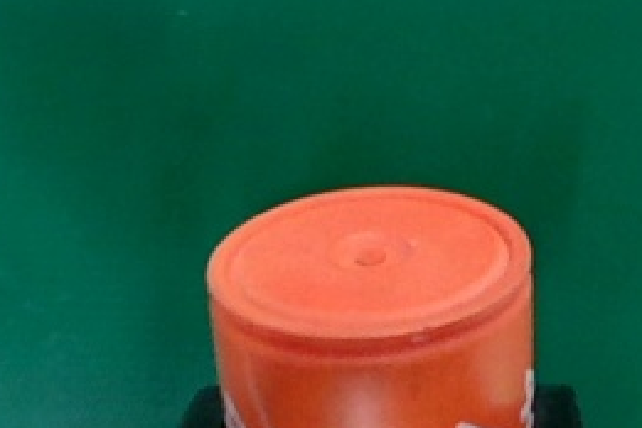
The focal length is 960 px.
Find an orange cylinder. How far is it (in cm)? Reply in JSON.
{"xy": [372, 311], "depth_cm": 11.8}
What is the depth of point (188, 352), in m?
0.176
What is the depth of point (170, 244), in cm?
17.2
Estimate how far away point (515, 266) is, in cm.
12.7
